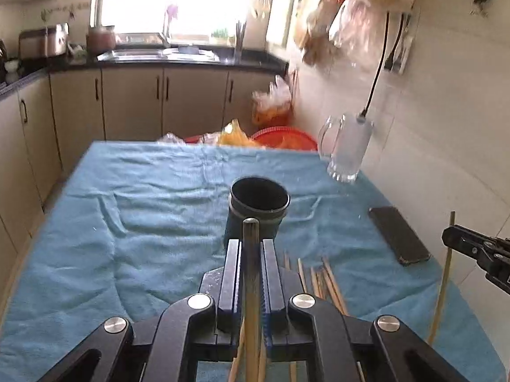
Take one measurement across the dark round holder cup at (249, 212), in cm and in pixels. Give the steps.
True size ≈ 7.2 cm
Endpoints: (229, 210), (283, 216)
Size in pixels = √((283 - 229)² + (216 - 210)²) = 54 px
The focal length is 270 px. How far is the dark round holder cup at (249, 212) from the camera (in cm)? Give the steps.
Depth = focal length · true size / size in pixels = 270 · 7.2 / 54 = 36.0 cm
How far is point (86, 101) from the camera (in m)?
1.357
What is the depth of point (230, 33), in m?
1.876
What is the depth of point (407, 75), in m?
0.646
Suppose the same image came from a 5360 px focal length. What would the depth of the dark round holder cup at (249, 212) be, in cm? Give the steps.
Depth = focal length · true size / size in pixels = 5360 · 7.2 / 54 = 714.7 cm
